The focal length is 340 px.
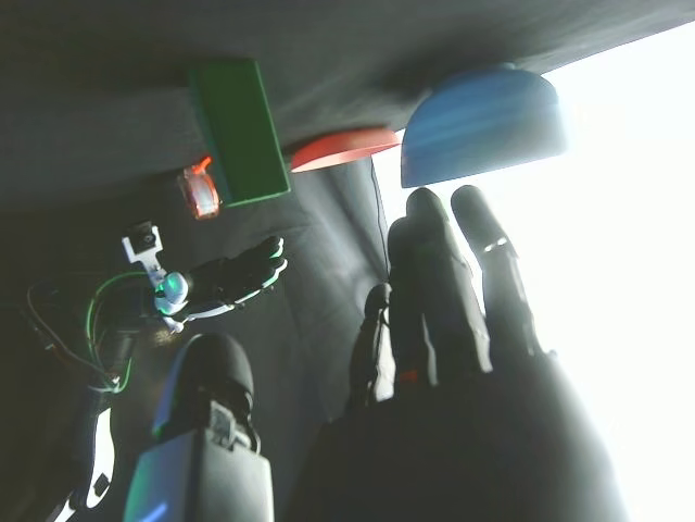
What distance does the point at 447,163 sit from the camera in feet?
0.822

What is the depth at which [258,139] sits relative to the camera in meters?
0.151

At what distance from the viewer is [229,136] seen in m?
0.146
